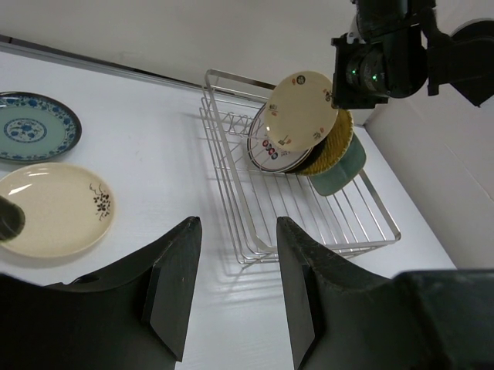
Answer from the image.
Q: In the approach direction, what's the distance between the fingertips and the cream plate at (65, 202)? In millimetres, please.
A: 174
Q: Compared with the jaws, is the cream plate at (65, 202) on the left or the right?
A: left
